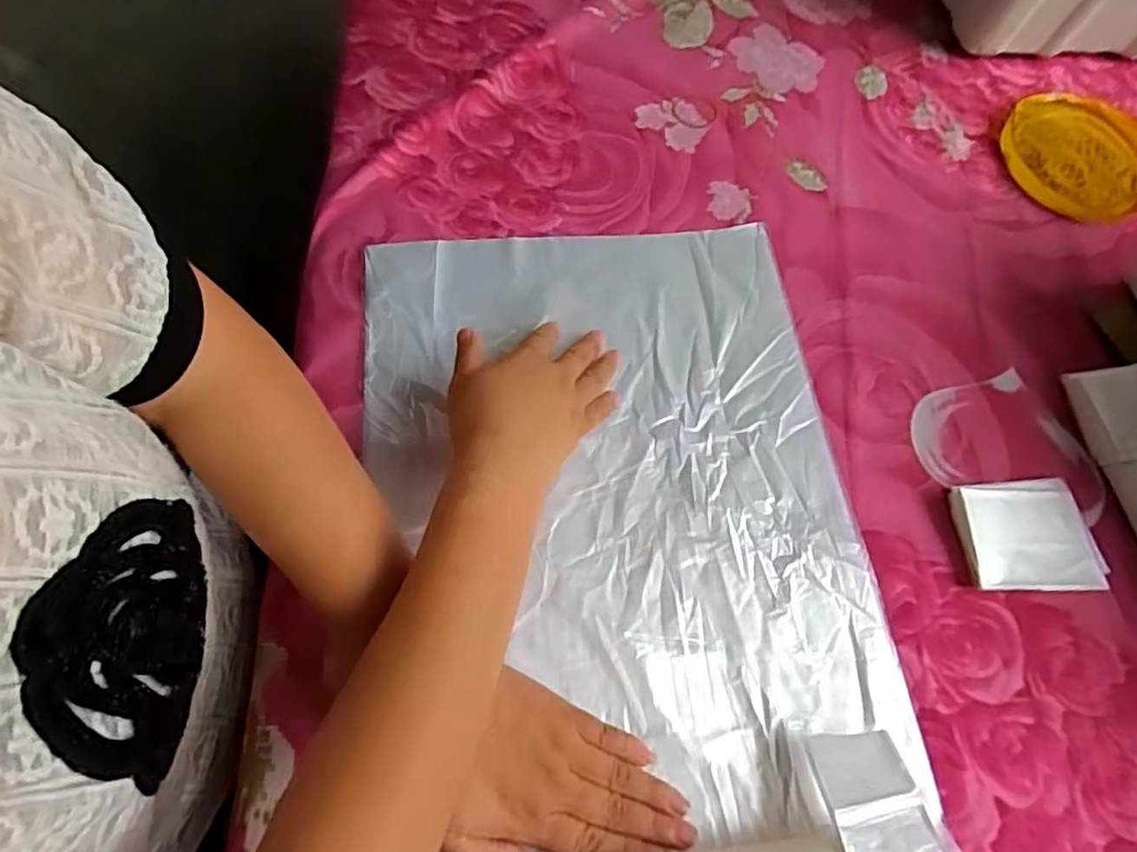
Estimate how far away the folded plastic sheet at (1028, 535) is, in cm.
42.9
